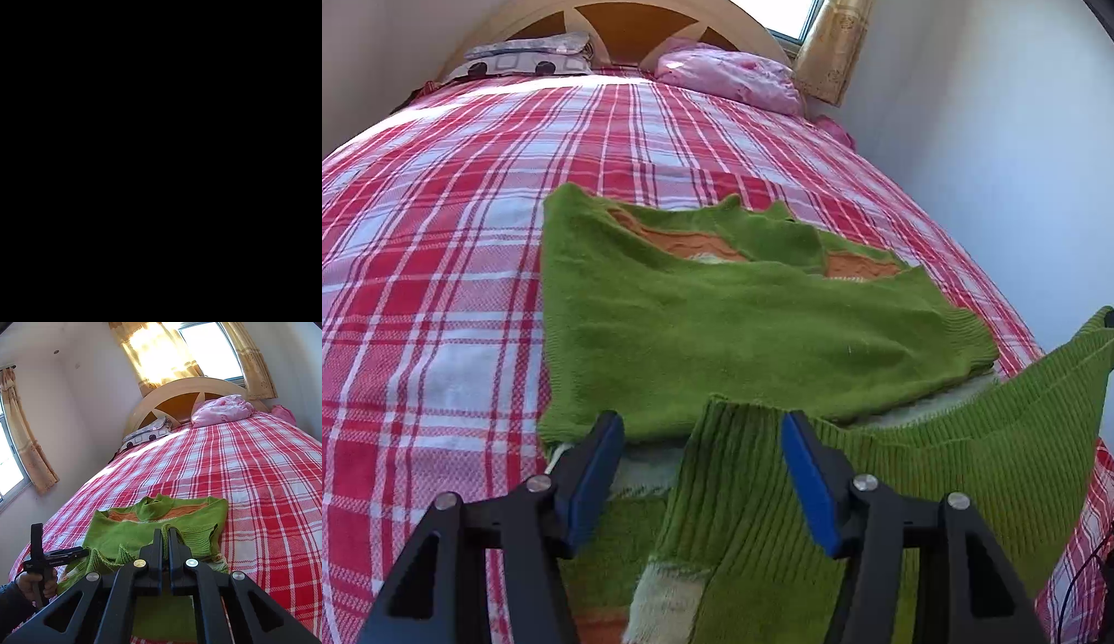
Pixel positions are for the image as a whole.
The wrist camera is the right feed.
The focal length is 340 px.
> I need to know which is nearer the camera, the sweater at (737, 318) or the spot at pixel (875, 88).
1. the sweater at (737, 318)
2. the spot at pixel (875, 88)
1.
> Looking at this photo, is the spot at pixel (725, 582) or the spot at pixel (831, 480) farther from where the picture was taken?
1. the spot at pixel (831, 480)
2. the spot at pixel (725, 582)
2.
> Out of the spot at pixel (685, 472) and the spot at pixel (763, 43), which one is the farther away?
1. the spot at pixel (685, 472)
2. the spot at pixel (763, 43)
2.
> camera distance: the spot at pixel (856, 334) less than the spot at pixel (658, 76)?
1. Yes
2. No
1.
